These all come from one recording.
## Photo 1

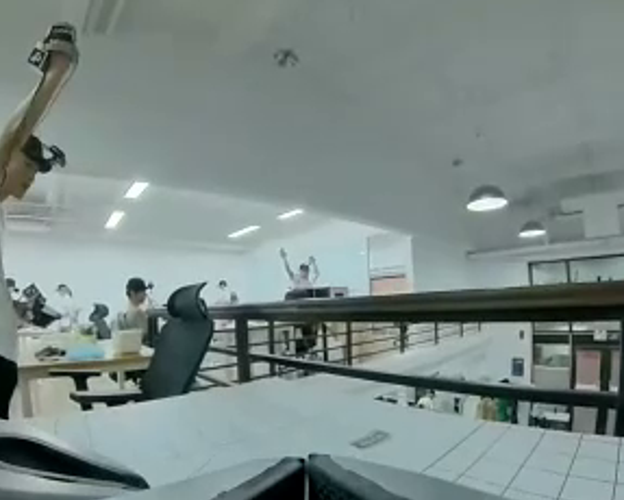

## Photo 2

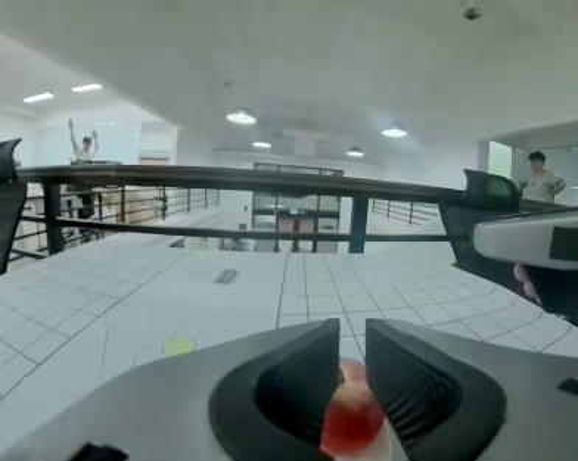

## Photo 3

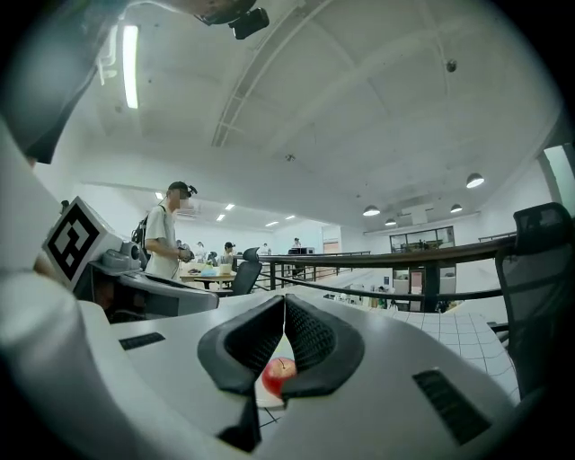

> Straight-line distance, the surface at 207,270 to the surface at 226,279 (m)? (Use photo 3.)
0.3 m
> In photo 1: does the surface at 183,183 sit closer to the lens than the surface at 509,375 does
yes
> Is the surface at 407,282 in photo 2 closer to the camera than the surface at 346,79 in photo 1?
yes
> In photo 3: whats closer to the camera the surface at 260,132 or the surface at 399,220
the surface at 260,132
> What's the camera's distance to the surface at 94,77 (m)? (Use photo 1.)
2.4 m
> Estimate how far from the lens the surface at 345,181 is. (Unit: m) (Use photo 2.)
0.8 m
